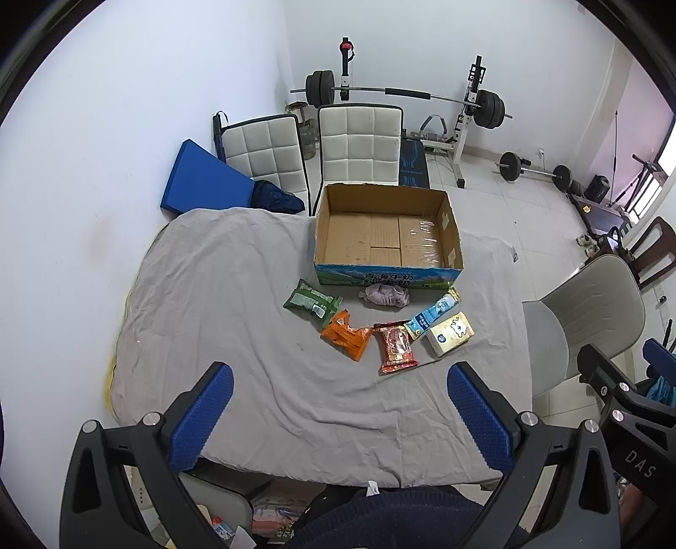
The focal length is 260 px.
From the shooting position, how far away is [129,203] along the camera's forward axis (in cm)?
57.5

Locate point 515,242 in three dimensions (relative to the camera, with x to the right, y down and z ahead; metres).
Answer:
(1.274, -0.313, 1.557)

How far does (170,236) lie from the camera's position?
2.313ft

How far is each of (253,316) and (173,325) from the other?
0.778 feet

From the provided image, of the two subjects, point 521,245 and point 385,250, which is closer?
point 385,250

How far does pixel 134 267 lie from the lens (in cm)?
63.7

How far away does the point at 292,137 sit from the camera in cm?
100.7

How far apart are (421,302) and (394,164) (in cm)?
85.5

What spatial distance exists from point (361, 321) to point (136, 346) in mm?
618

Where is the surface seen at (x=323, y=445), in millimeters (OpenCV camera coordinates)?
(-33, 318, 447)

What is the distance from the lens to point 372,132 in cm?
103.9

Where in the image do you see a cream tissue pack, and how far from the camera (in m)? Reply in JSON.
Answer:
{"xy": [450, 333], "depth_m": 0.514}

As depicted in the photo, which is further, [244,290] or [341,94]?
[341,94]

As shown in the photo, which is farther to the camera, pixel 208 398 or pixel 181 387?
pixel 181 387

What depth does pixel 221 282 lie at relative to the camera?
0.640 metres

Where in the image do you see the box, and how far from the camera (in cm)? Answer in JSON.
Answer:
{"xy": [387, 277], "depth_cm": 56.8}

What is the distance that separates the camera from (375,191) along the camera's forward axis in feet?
2.140

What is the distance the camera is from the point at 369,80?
159.8 centimetres

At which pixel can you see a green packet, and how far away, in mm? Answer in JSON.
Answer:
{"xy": [311, 302], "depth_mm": 568}

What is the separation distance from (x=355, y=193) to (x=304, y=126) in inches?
63.22

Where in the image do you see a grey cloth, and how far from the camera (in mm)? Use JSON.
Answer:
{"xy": [237, 295], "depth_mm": 621}

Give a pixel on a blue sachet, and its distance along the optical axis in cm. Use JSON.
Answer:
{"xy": [435, 312], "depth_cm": 56.7}
